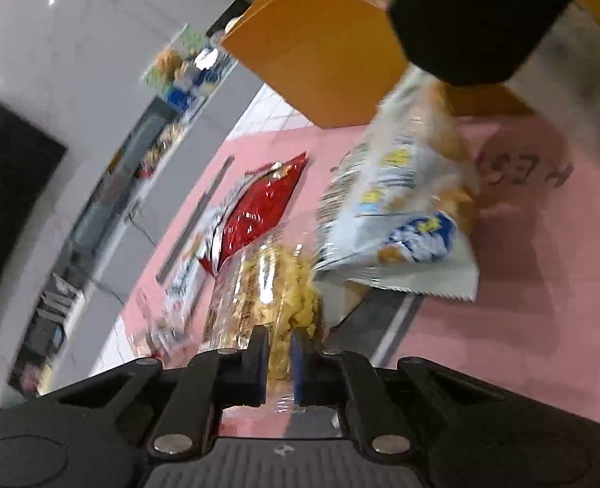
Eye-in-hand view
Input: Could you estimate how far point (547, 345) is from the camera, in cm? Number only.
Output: 10.6
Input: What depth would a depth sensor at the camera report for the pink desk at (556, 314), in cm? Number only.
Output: 10.9
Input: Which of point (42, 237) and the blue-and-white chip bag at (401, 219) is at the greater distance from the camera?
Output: point (42, 237)
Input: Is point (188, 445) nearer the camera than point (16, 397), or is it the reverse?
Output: point (188, 445)
